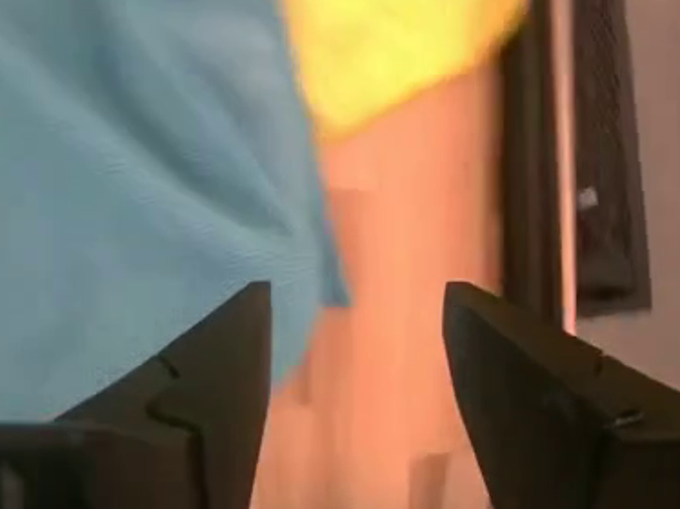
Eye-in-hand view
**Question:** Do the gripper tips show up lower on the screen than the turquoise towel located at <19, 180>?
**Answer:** Yes

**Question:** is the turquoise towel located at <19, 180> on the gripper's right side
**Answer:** No

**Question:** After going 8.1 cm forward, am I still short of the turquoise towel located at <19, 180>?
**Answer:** Yes

